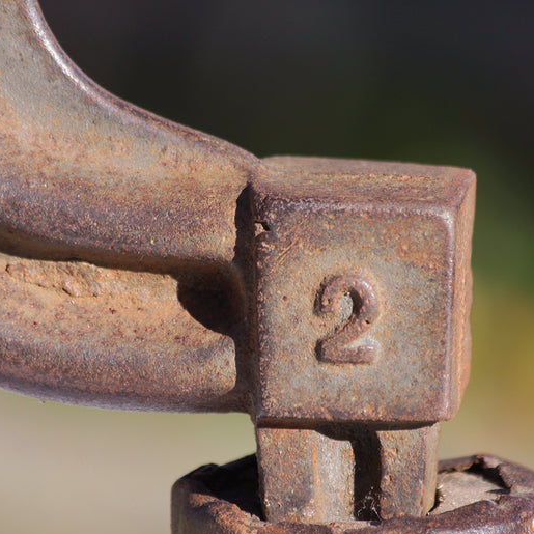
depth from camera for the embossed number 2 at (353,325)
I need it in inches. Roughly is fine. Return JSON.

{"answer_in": 6}

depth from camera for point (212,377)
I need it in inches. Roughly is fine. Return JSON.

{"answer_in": 6}

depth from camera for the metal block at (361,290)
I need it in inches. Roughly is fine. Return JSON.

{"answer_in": 6}

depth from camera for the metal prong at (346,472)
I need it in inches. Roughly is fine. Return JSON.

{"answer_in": 6}

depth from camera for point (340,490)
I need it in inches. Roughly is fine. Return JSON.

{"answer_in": 6}

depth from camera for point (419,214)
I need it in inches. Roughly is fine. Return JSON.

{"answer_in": 6}

